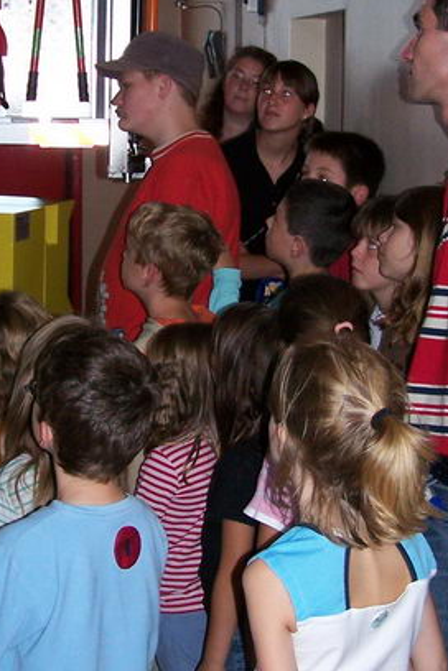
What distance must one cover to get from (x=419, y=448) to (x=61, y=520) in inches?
25.0

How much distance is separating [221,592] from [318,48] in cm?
407

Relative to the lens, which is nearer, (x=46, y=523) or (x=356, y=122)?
(x=46, y=523)

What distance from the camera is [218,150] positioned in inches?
159

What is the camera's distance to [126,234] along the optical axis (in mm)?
3836

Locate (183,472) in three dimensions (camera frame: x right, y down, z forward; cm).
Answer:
(-10, 34, 314)

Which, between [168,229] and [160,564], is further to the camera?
[168,229]

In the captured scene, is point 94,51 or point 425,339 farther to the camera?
point 94,51

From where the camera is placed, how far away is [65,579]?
2230mm

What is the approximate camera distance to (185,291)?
145 inches

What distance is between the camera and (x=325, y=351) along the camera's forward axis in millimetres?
2202

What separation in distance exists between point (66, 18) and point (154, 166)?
3.86 ft

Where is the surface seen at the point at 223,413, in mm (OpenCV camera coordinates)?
(-3, 187, 3054)

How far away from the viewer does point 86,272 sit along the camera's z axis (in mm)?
10957

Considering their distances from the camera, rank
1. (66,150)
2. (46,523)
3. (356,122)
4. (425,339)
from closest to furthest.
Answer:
1. (46,523)
2. (425,339)
3. (356,122)
4. (66,150)

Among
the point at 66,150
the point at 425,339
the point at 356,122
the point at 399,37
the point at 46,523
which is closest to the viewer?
the point at 46,523

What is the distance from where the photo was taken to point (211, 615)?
9.54ft

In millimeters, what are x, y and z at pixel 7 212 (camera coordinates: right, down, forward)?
(-885, -500, 5050)

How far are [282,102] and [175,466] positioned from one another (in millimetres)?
2410

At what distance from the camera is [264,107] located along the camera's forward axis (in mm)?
5217

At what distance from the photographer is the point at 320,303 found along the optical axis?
3129mm

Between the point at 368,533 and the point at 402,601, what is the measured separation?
0.18 meters

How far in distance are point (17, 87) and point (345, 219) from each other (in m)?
1.59
